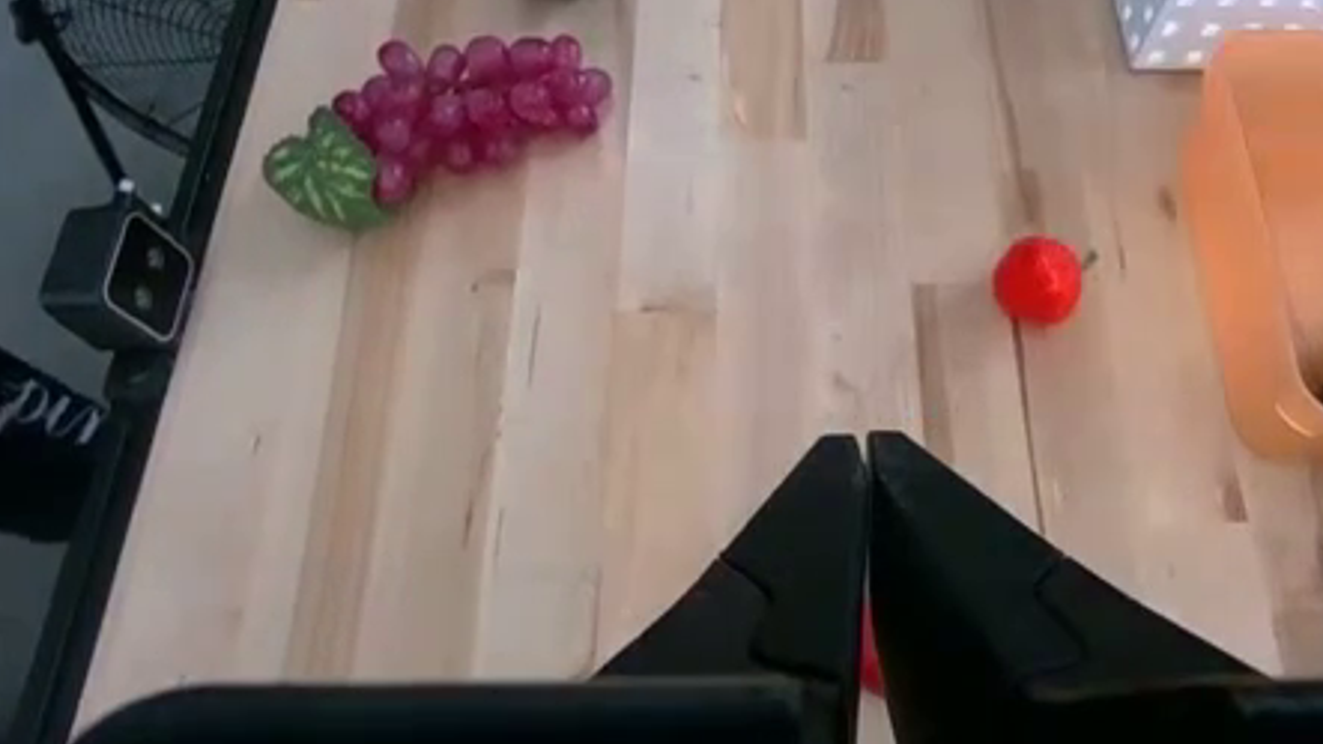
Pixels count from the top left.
How wide should I open the fingers to get around the small red fruit at column 1037, row 273? Use centimeters. Roughly is fine.

approx. 3 cm

Depth estimate for the small red fruit at column 1037, row 273, please. Use centimeters. Roughly is fine.

approx. 41 cm

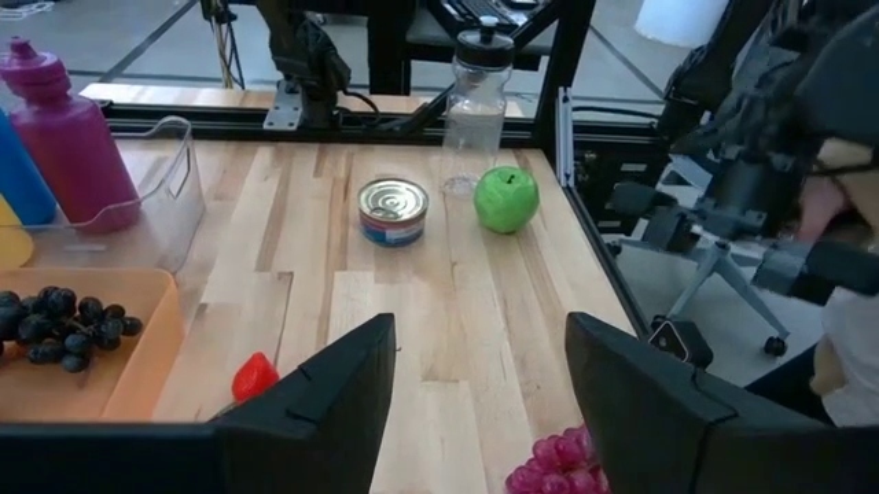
Depth estimate for the purple bottle at column 59, row 124, please. Use centimeters. Roughly is fine.

approx. 42 cm

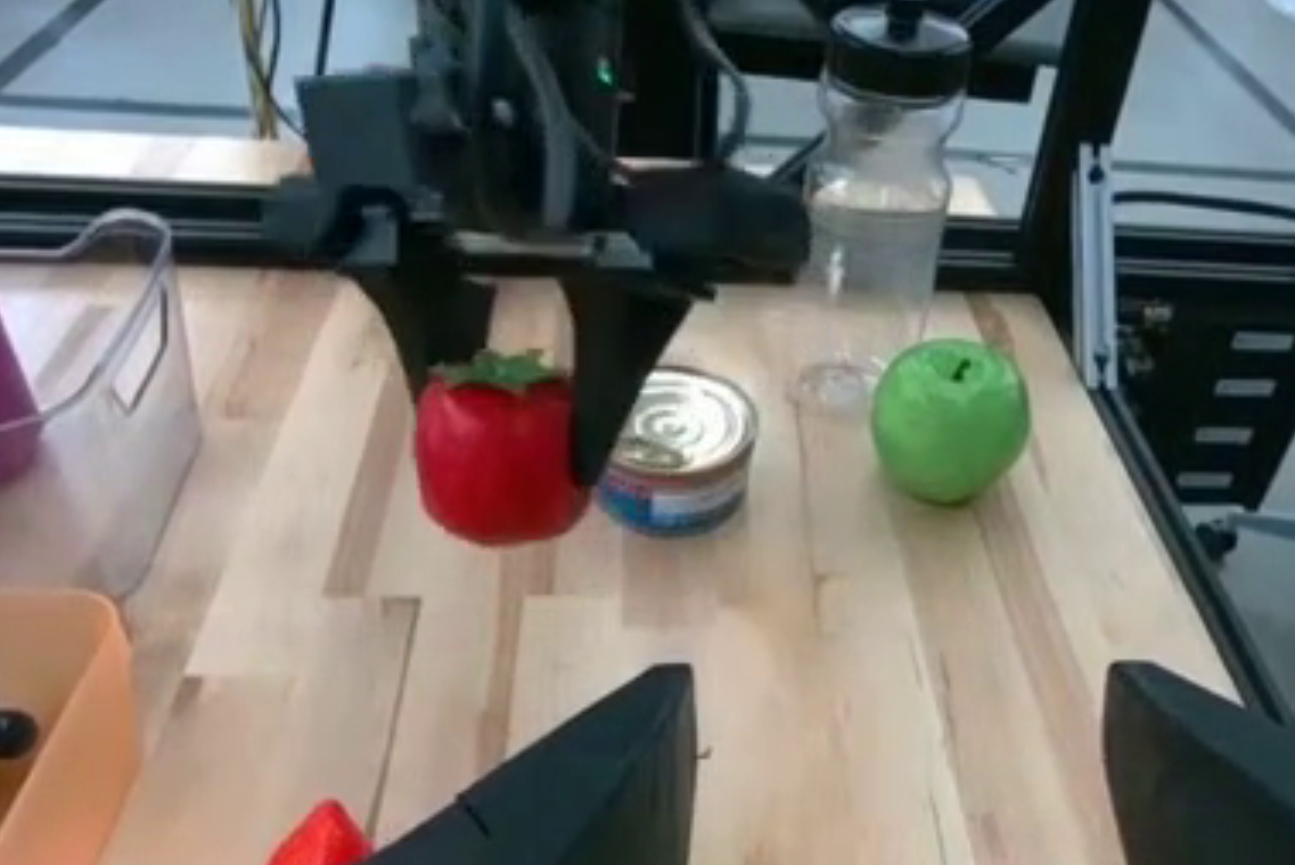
Depth estimate for the tomato at column 493, row 442, please. Use centimeters. Roughly is fine.

approx. 36 cm

